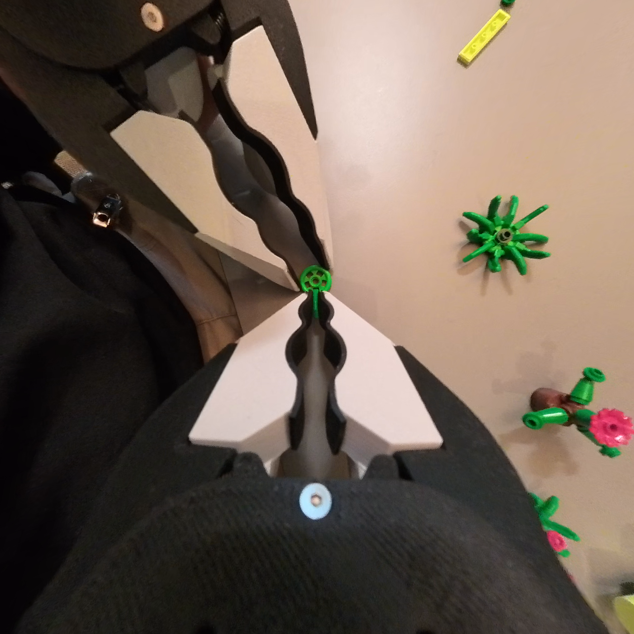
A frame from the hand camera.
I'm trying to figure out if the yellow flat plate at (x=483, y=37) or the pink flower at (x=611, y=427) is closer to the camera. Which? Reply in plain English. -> The nearer one is the pink flower.
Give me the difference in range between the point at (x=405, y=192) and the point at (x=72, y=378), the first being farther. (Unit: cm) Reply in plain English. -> The point at (x=405, y=192) is farther by 3.3 centimetres.
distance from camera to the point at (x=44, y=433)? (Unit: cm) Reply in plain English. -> Depth: 11.5 centimetres.
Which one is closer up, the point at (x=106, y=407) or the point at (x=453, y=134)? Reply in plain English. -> The point at (x=106, y=407) is nearer the lens.
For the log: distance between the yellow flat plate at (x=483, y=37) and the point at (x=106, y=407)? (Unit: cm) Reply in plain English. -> roughly 28.6 centimetres
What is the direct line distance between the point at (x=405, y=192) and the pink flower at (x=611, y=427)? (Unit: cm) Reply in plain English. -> Roughly 14.6 centimetres.
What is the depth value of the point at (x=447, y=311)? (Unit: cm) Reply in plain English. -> I'd estimate 15.2 centimetres.
